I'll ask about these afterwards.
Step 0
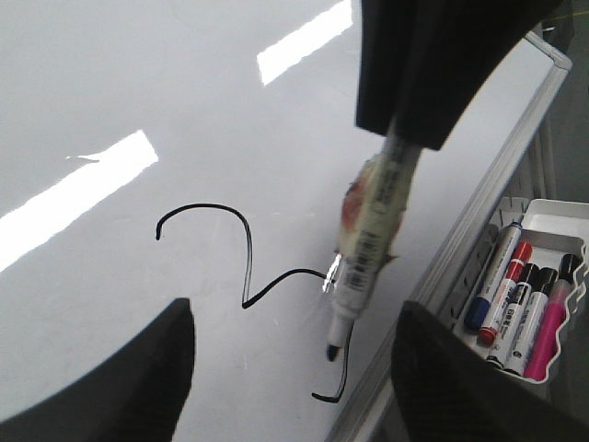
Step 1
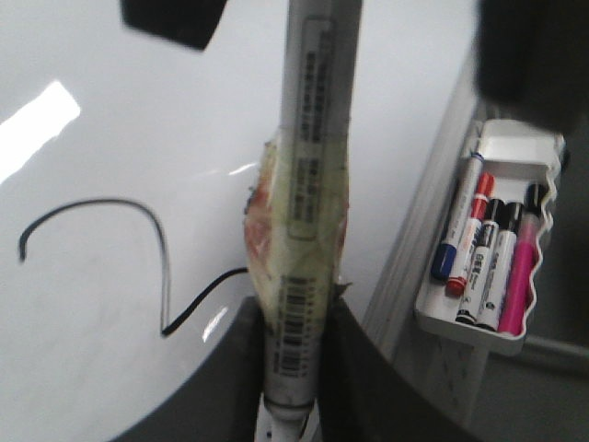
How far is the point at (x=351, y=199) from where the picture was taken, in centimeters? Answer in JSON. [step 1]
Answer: {"estimate_cm": 24.2}
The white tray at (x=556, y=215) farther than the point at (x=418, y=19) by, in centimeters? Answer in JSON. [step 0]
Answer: {"estimate_cm": 50.5}
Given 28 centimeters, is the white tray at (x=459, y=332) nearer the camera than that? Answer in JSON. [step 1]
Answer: {"estimate": false}
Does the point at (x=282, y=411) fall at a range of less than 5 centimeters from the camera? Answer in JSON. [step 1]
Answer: {"estimate": false}
